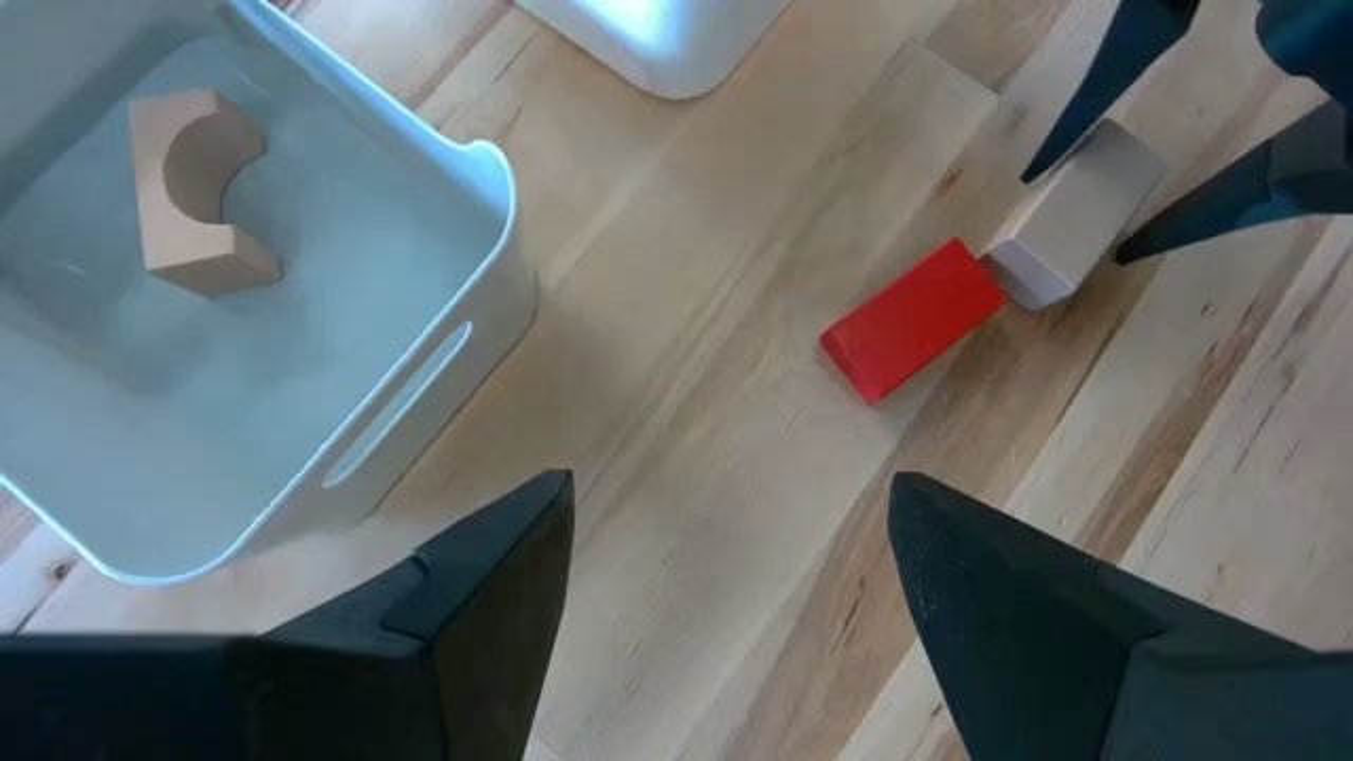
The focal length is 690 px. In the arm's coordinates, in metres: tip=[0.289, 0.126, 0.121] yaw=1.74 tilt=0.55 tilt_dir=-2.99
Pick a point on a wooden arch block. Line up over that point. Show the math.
Wooden arch block: pixel (201, 195)
Going straight down, the gripper lands at: (706, 519)
Gap right in the picture ≈ -0.183 m
Gap up in the picture ≈ 0.115 m
Picture right, in the arm's axes = (cos(yaw), sin(yaw)) = (cos(1.74), sin(1.74)) = (-0.168, 0.986)
Picture up, in the arm's axes = (-sin(yaw), cos(yaw)) = (-0.986, -0.168)
Move = gap right × picture right + gap up × picture up = -0.183 × (-0.168, 0.986) + 0.115 × (-0.986, -0.168) = (-0.083, -0.200) m
New position = tip + move = (0.289, 0.126) + (-0.083, -0.200) = (0.206, -0.074) m
Distance to move = √((-0.083)² + (-0.200)²) = 0.217 m
Already lined up (within 0.02 m)? 0.217 ≥ 0.02, so no
